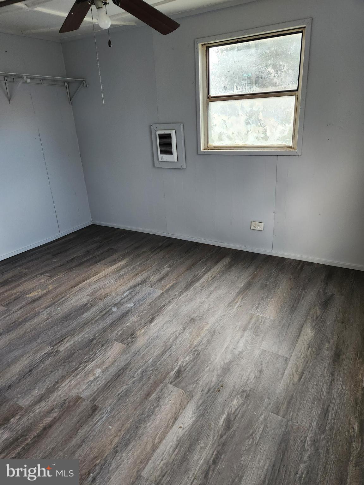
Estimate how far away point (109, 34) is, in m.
1.59
